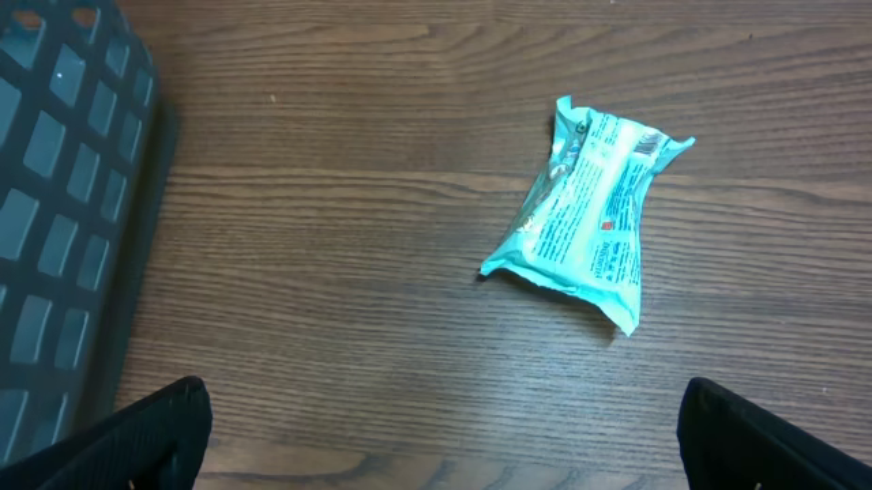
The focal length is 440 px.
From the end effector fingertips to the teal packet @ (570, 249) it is fourteen centimetres.
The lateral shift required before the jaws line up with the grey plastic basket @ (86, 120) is sixteen centimetres left.
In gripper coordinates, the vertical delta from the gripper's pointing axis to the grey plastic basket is four centimetres up.
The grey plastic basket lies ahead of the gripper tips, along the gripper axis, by fourteen centimetres.
